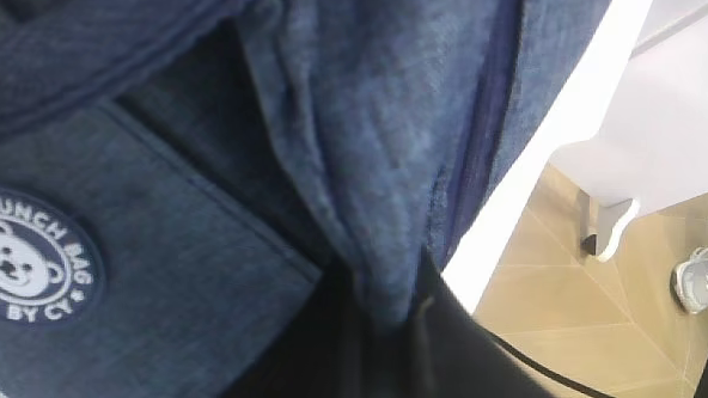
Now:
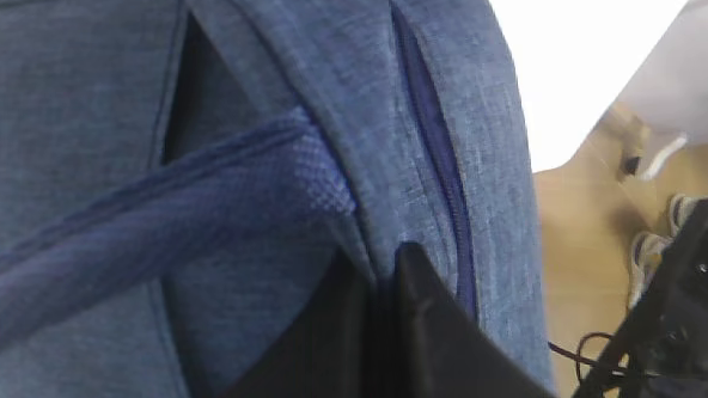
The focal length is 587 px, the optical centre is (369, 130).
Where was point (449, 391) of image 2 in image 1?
on the gripper
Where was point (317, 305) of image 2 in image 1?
on the gripper
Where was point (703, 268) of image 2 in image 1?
out of view
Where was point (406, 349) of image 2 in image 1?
on the gripper
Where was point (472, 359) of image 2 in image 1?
on the gripper
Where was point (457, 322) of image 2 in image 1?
on the gripper
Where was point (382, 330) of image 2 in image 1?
on the gripper
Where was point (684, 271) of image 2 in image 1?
out of view
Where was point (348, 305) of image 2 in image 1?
on the gripper
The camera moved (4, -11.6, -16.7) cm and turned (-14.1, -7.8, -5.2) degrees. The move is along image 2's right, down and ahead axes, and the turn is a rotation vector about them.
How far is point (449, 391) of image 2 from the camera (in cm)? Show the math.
Same point in image 1: it moves with the camera, so can't triangulate
Estimated depth ≈ 7.0 cm
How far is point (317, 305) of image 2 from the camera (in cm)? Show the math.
Same point in image 1: it moves with the camera, so can't triangulate
Estimated depth ≈ 9.2 cm
